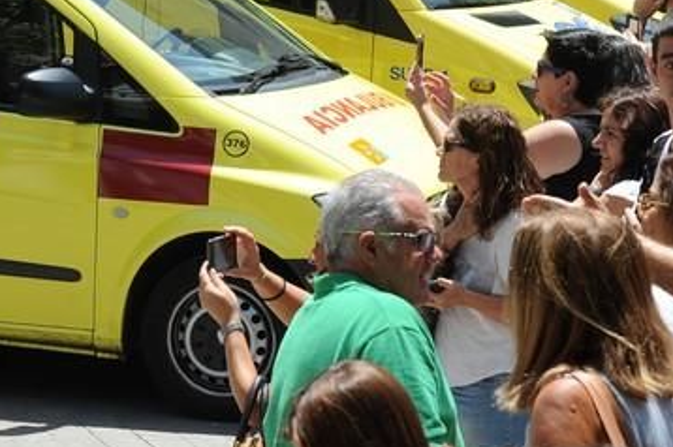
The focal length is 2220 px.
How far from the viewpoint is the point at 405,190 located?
4806 mm

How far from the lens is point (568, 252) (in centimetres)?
416

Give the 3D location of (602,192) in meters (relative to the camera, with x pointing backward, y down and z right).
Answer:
(-6.17, -0.09, 0.74)

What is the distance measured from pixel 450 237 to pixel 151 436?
99.6 inches

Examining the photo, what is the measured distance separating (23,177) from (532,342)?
440 centimetres

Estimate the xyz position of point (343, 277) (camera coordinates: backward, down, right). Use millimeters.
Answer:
(-4678, 113, 14)

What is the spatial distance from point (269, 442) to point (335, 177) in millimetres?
3776

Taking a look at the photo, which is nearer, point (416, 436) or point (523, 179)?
point (416, 436)

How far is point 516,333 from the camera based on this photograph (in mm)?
4238

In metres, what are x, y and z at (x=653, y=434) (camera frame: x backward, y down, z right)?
(-4.12, 0.40, 0.59)

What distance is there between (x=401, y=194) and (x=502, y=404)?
0.71 metres

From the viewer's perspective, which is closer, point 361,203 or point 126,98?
point 361,203

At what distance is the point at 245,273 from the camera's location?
5250 millimetres

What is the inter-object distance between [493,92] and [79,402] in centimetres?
275

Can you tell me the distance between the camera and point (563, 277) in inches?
164

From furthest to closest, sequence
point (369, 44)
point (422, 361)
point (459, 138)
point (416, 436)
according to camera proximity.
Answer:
point (369, 44) → point (459, 138) → point (422, 361) → point (416, 436)

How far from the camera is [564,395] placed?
13.2 ft

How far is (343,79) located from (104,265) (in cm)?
140

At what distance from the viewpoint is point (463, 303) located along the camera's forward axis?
19.2ft

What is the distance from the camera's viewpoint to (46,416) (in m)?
8.51

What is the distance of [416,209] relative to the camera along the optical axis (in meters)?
4.79

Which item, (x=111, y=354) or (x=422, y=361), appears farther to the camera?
(x=111, y=354)

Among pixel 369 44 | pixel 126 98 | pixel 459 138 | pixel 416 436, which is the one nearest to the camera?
pixel 416 436
